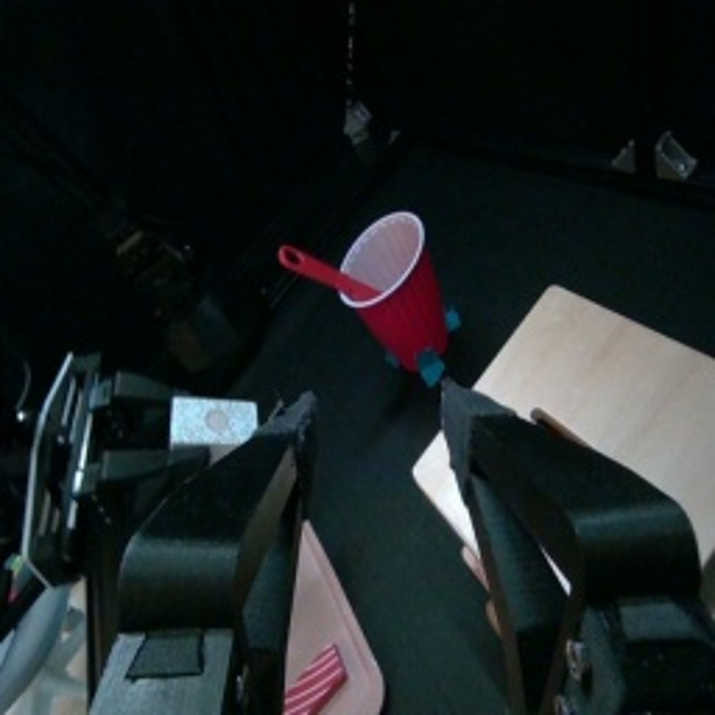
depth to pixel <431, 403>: 484 millimeters.
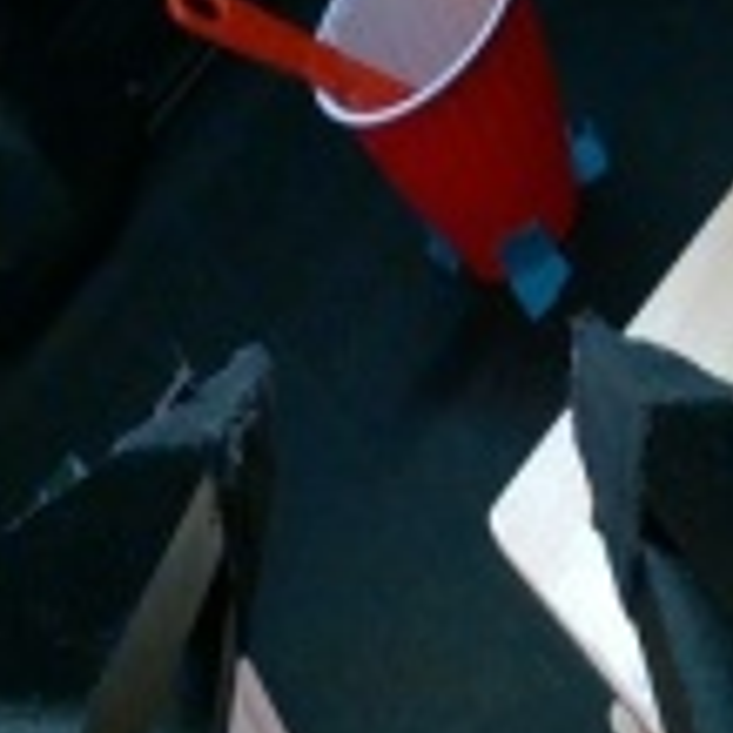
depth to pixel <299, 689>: 468 millimeters.
